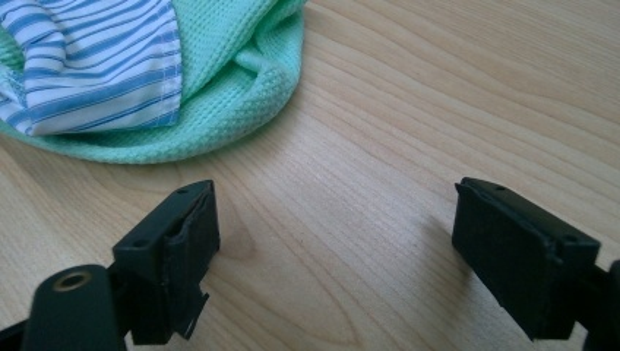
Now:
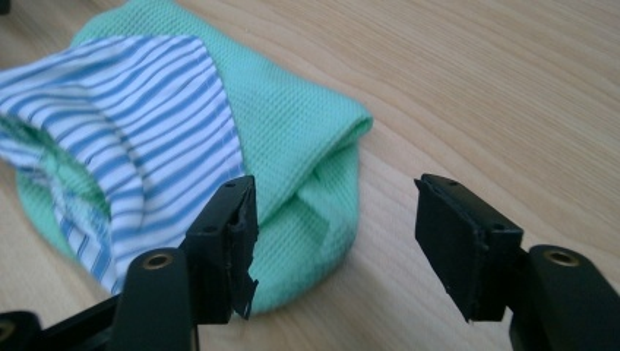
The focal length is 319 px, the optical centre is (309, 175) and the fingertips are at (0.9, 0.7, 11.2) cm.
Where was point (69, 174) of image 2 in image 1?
out of view
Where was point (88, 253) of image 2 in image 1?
[5, 109]
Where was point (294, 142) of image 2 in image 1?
[228, 11]
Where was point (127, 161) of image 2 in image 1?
[48, 20]
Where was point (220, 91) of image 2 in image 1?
out of view
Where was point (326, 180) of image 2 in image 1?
[267, 51]
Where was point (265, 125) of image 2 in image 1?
out of view
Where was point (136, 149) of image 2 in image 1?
[60, 15]
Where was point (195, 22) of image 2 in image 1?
out of view
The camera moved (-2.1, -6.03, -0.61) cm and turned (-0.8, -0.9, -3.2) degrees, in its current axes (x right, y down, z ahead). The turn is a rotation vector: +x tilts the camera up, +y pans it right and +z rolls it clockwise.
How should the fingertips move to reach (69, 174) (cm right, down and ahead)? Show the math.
Same point in image 1: out of view, so can't triangulate
Depth ≈ 12.9 cm
Right of the camera = (x − centre x) × depth / focal length = (69 − 309) × 12.9 / 319 = -9.7 cm
Down from the camera = (y − centre y) × depth / focal length = (174 − 175) × 12.9 / 319 = 0.0 cm
Offset = (right, down, depth) − fingertips = (-9.7, 0.0, 12.9) − (0.9, 0.7, 11.2) = (-10.6, -0.7, 1.7) cm
Between the fingers? no
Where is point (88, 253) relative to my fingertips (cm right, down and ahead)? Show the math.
Same point in image 1: (5, 109)
Lens distortion: small
Corrected for the turn = (5, 109) rotated by (0.8, 0.9, 3.2) degrees = (18, 89)
Shift in y = 89 − 253 = -164 px
Pixels from centre = 89 − 175 = -86 px
Depth = (focal length × move down − pixels from centre × move ahead) / shift = (319 × (-6.03) − (-86) × (-0.61)) / (-164) = (-1923.57 − 52.46) / (-164) = -1976.03 / (-164) = 12.0 cm
Right of the camera = (x − centre x) × depth / focal length = (88 − 309) × 12.0 / 319 = -8.3 cm
Down from the camera = (y − centre y) × depth / focal length = (253 − 175) × 12.0 / 319 = 2.9 cm
Offset = (right, down, depth) − fingertips = (-8.3, 2.9, 12.0) − (0.9, 0.7, 11.2) = (-9.2, 2.2, 0.8) cm
Between the fingers? no
